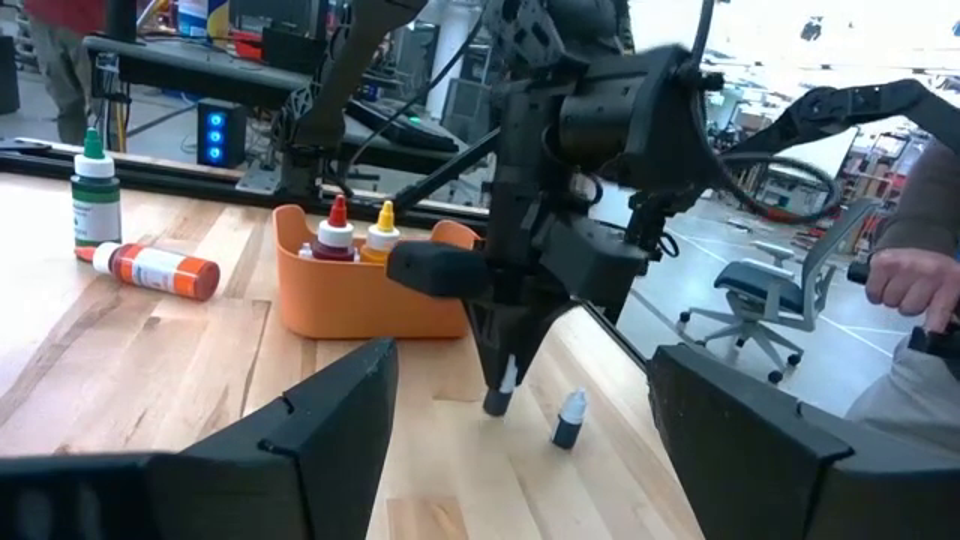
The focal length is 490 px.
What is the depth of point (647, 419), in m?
0.44
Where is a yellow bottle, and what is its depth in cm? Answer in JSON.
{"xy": [381, 233], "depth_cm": 44.4}
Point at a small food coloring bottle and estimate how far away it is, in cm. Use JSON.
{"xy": [332, 246], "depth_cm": 43.5}
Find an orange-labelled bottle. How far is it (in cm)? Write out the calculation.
Position in the image: (147, 267)
Edges: (76, 249), (218, 284)
Apparent size = √((218 − 76)² + (284 − 249)²) = 146 px
Real size ≈ 13.8 cm
Distance = focal length × real size / apparent size = 490 × 13.8 / 146 = 46.3 cm
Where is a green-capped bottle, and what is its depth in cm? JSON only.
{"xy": [95, 189], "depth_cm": 44.4}
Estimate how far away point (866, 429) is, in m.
0.07
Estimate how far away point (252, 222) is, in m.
0.61
